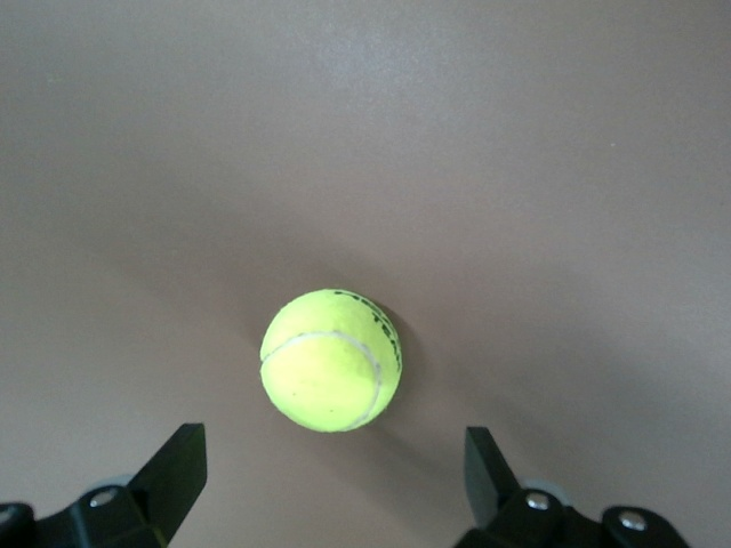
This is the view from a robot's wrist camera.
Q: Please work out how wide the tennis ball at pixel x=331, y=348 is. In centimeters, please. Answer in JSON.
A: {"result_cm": 6.0}
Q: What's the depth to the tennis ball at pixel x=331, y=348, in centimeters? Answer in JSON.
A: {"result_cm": 17.7}
